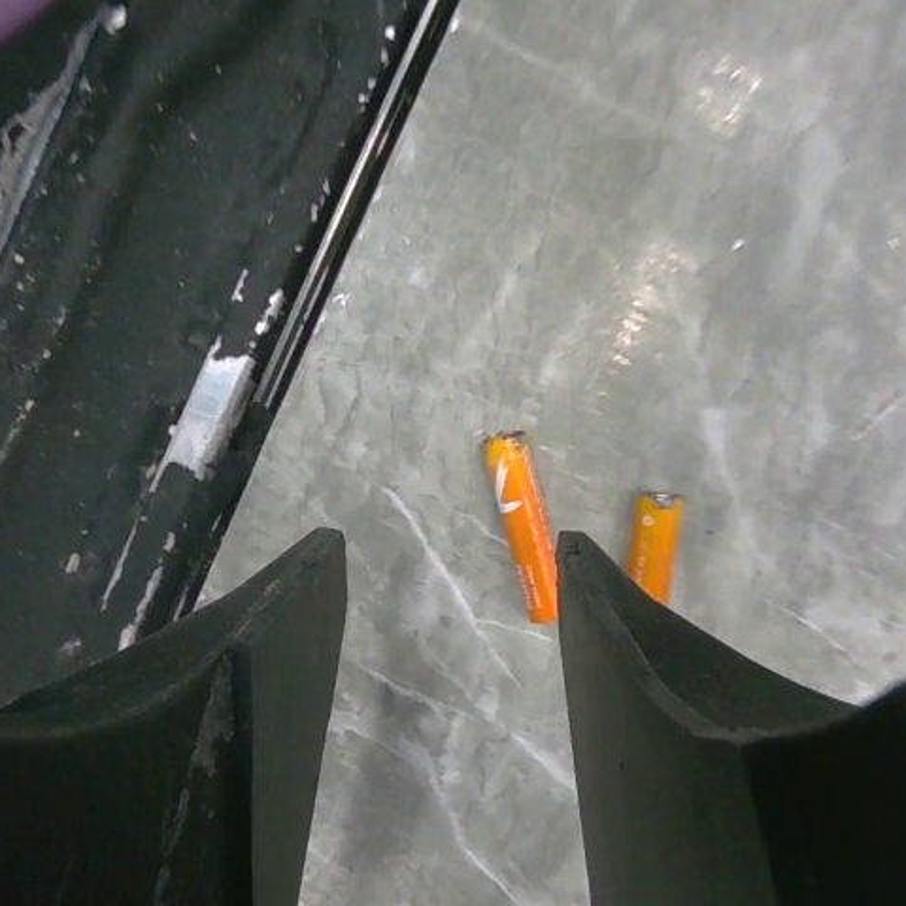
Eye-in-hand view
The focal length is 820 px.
[INFO] the small orange battery near (520, 504) sideways correction: right 1.5 cm
[INFO] approach-axis distance from the jaw tips to the small orange battery near (520, 504): 2.7 cm
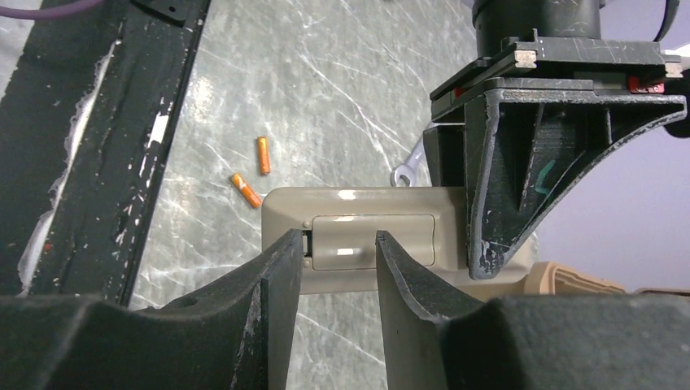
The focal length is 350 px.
[INFO] the small orange battery near (262, 141) sideways correction: left 9.7 cm
[INFO] approach-axis distance from the jaw tips to the small orange battery near (262, 141): 22.2 cm
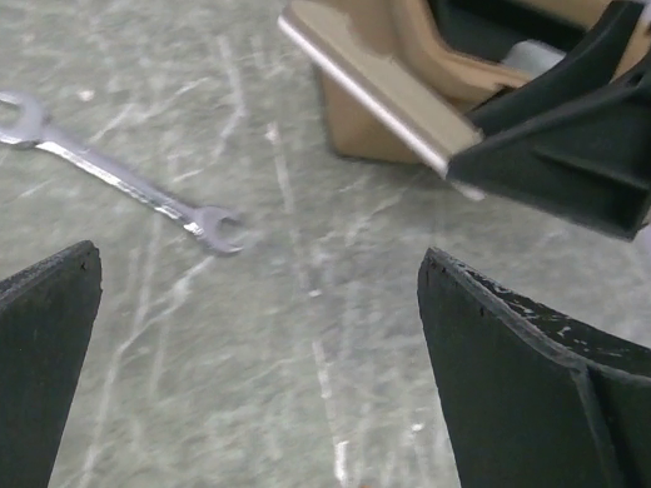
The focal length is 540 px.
[INFO] the silver wrench near (33, 134) sideways correction: left 18.3 cm
[INFO] approach-axis distance from the jaw tips to the silver wrench near (33, 134): 20.8 cm
